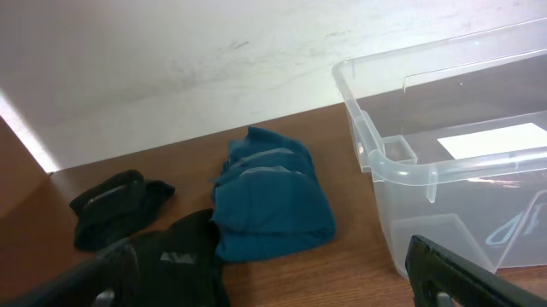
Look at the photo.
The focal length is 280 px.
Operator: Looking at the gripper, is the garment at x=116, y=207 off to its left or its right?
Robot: The garment at x=116, y=207? left.
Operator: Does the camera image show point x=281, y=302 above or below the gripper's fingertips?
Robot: Point x=281, y=302 appears below the gripper's fingertips in the camera image.
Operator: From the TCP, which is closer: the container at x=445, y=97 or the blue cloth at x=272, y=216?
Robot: That's the blue cloth.
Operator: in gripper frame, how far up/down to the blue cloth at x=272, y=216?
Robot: It's 4.1 in down in the gripper's frame.
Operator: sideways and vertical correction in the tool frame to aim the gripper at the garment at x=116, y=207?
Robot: To line the gripper up with the garment at x=116, y=207 in its own frame, it should move 8.8 in left and 6.6 in down.
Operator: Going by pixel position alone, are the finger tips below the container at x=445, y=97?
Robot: Yes.
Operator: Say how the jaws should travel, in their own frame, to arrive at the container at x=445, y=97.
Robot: It's 9.9 in right, 1.2 in down and 13.0 in forward in the gripper's frame.
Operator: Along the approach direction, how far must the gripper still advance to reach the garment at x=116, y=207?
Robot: 9.7 in forward.
